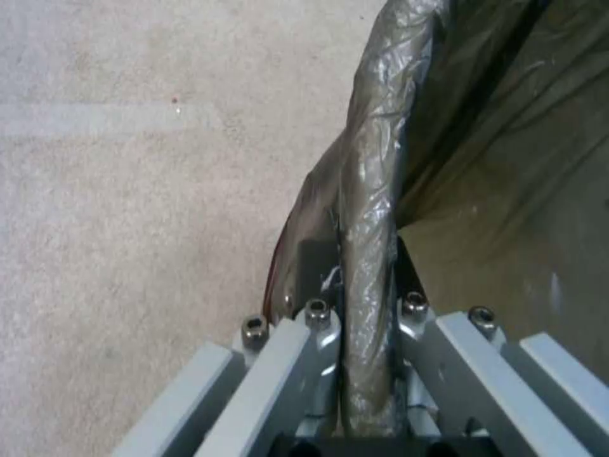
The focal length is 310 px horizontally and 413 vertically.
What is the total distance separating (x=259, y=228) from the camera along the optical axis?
48.4 centimetres

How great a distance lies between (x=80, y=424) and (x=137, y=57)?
0.437 meters

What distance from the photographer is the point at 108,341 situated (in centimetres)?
35.9

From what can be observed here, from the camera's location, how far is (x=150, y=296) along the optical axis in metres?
0.393

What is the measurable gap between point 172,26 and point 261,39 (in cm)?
17.5

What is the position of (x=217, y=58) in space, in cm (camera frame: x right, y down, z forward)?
(-16.5, -25.0, 59.7)

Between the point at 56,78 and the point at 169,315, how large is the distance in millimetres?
337

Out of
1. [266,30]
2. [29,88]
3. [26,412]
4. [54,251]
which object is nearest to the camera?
[26,412]

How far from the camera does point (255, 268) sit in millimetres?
456

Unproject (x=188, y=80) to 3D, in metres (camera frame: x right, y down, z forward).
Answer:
(-0.205, -0.202, 0.553)

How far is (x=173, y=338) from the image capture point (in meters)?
0.384

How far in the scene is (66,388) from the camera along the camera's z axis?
329 millimetres

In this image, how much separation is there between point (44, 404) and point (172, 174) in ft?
0.853

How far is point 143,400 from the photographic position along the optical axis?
0.348 m

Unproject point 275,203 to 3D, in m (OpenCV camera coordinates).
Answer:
(-0.046, -0.035, 0.515)

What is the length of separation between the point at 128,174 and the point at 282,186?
235 mm

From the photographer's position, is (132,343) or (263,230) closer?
(132,343)

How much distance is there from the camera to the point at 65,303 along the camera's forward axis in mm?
360

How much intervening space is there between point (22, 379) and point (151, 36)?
45.1cm

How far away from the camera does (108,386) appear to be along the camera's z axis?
0.343 metres

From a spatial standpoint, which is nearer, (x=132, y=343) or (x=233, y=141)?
(x=132, y=343)

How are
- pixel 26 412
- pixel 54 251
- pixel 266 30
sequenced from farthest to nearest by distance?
1. pixel 266 30
2. pixel 54 251
3. pixel 26 412

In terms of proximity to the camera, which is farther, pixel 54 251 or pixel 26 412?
pixel 54 251
